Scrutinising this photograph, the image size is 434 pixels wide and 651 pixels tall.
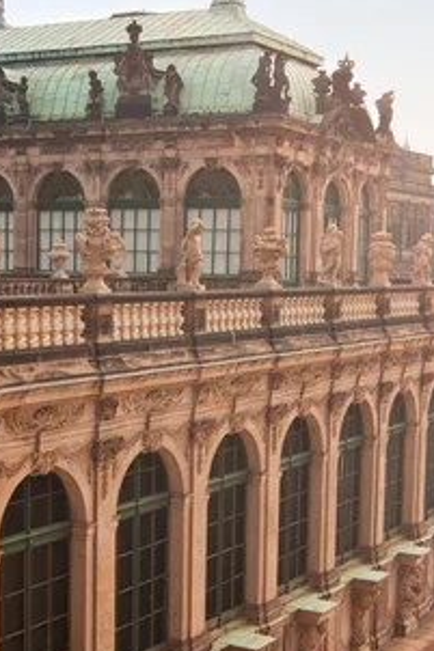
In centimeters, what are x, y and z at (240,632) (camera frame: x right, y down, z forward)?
(53, 689, 2912)

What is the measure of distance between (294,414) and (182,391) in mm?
5663

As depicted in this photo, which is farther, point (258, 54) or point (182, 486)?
point (258, 54)

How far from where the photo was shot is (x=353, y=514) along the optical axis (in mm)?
36215

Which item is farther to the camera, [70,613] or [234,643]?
[234,643]

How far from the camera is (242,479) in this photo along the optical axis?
29.9 m

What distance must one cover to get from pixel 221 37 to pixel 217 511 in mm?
18478

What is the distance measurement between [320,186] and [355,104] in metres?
3.47

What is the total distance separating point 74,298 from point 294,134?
17822mm

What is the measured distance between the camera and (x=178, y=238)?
39.7 meters

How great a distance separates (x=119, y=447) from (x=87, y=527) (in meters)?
1.68

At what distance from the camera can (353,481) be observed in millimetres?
36046

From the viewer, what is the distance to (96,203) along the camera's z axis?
40.5 meters

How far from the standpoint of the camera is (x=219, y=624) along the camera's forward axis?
29.2m

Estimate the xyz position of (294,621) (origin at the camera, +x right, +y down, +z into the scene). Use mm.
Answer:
(1890, 7205, 31599)

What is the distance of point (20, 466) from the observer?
70.8 feet

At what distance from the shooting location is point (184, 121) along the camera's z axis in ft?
129

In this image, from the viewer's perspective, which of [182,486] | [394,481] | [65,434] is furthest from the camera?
[394,481]

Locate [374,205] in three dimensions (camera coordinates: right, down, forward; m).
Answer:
(5.41, -4.10, 45.51)

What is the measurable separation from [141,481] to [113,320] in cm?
370

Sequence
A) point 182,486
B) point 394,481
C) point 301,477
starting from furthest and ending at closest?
point 394,481 > point 301,477 > point 182,486

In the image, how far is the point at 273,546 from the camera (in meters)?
30.7

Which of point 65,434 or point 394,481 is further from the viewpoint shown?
point 394,481
